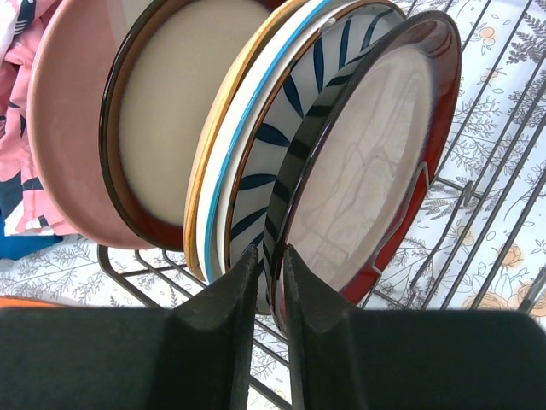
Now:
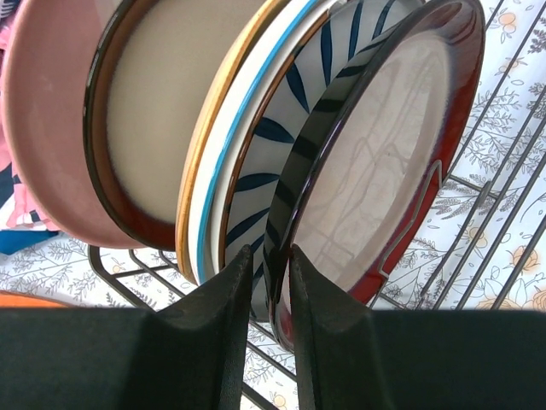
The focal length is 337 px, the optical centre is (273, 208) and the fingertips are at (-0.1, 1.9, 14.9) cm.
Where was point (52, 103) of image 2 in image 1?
[70, 113]
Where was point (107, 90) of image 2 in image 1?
[120, 101]
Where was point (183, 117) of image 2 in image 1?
[186, 125]
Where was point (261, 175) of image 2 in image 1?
[261, 175]
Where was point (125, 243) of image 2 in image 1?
[133, 244]
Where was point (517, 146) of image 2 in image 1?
[499, 150]
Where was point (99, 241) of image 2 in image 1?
[108, 241]
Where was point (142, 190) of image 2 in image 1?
[150, 194]
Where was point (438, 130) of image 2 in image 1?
[423, 135]
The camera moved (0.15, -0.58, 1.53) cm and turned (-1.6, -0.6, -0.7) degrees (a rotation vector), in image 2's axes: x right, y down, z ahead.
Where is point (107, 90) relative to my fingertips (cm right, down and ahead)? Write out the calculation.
Match in image 1: (120, 101)
Lens distortion: small
Without the rotation = (120, 101) rotated by (1.6, 0.6, 0.7) degrees = (124, 89)
Parallax in x = 124 - 107 = 17 px
Pixels from centre = 124 - 273 = -149 px
Depth = (focal length * move right - pixels from centre * move ahead) / parallax = (337 * 0.15 - (-149) * 1.53) / 17 = (50.55 - (-227.97)) / 17 = 278.52 / 17 = 16.4 cm
Right of the camera = (x - centre x) * depth / focal length = (107 - 273) * 16.4 / 337 = -8.1 cm
Down from the camera = (y - centre y) * depth / focal length = (90 - 208) * 16.4 / 337 = -5.7 cm
From the fingertips = (right, down, depth) - fingertips = (-8.1, -5.7, 16.4) - (-0.1, 1.9, 14.9) = (-8.0, -7.6, 1.5) cm
Between the fingers? no
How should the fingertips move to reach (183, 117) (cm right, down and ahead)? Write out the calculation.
Match in image 1: (186, 125)
Lens distortion: small
Without the rotation = (186, 125) rotated by (1.6, 0.6, 0.7) degrees = (190, 114)
Parallax in x = 190 - 183 = 7 px, too small to triangulate
Estimated depth ≈ 19.3 cm
Right of the camera = (x - centre x) * depth / focal length = (183 - 273) * 19.3 / 337 = -5.2 cm
Down from the camera = (y - centre y) * depth / focal length = (117 - 208) * 19.3 / 337 = -5.2 cm
From the fingertips = (right, down, depth) - fingertips = (-5.2, -5.2, 19.3) - (-0.1, 1.9, 14.9) = (-5.1, -7.1, 4.4) cm
Between the fingers? no
